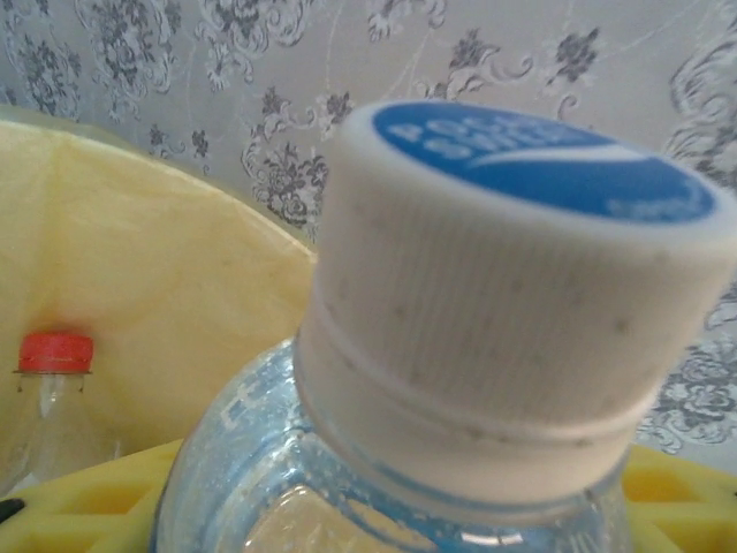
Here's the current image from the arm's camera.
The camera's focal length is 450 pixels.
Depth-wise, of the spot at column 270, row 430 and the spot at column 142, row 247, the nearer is the spot at column 270, row 430.
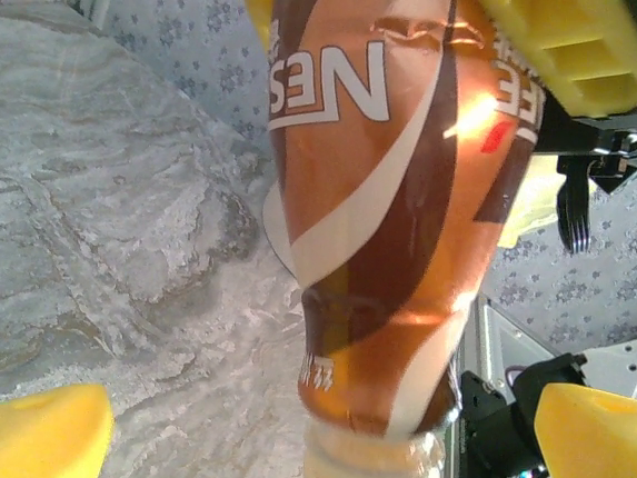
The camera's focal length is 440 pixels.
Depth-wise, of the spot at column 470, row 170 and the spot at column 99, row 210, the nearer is the spot at column 470, row 170.
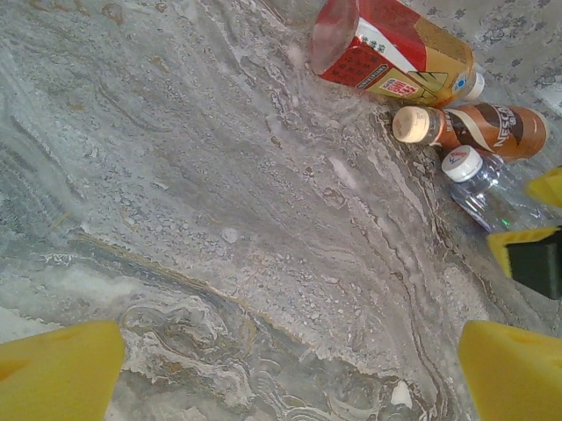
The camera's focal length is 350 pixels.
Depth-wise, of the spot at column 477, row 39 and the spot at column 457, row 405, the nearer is the spot at column 457, row 405.
